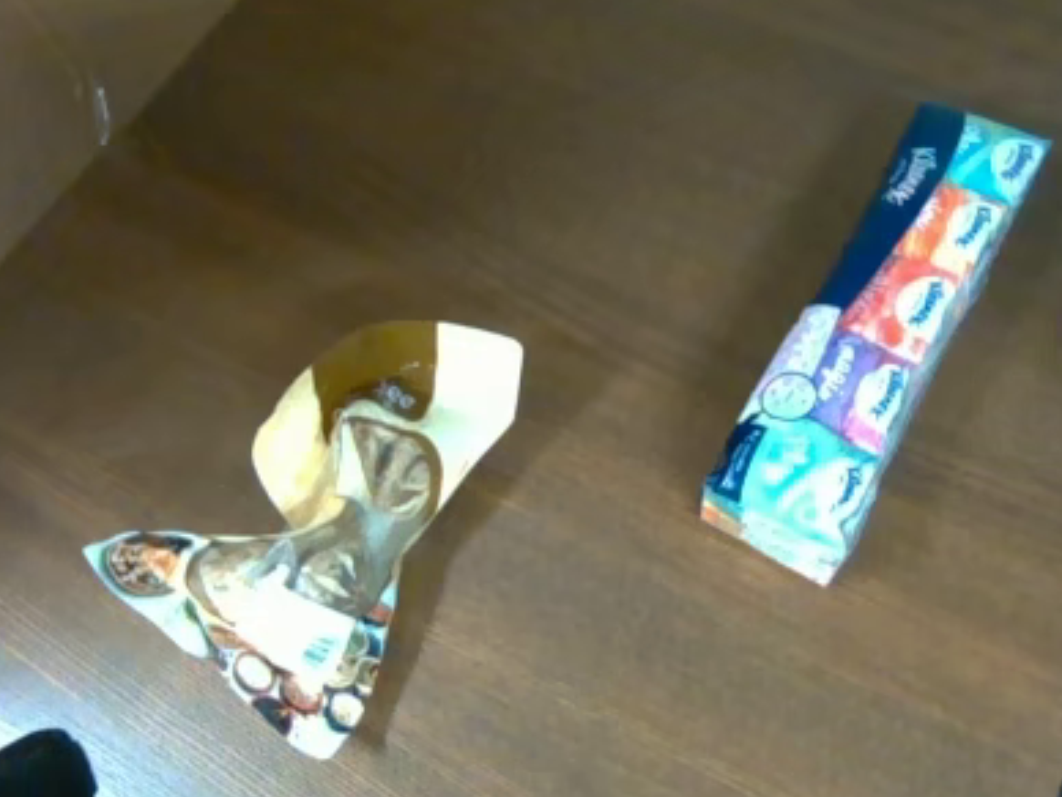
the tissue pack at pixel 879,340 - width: 6.6 centimeters
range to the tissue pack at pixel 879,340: 42.8 centimeters
